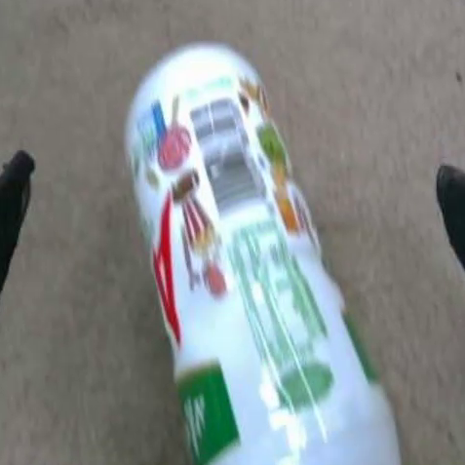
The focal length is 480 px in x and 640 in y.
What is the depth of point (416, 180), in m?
0.203
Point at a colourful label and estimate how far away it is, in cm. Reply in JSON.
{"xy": [201, 387], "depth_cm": 11.9}
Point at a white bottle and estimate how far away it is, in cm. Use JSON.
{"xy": [286, 405], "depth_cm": 11.0}
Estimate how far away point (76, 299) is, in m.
0.180
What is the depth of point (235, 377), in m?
0.115
